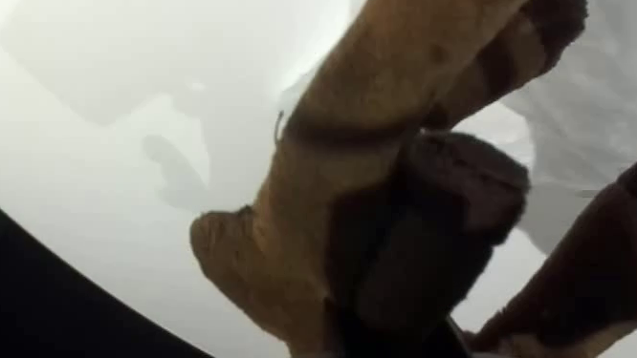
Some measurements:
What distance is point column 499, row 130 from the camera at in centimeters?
37.8
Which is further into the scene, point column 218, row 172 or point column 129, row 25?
point column 218, row 172
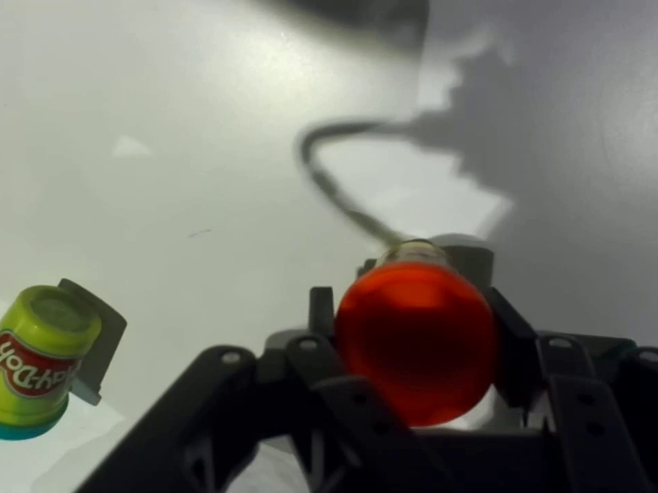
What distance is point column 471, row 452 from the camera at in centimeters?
9.2
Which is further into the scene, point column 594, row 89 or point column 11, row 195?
point column 11, row 195
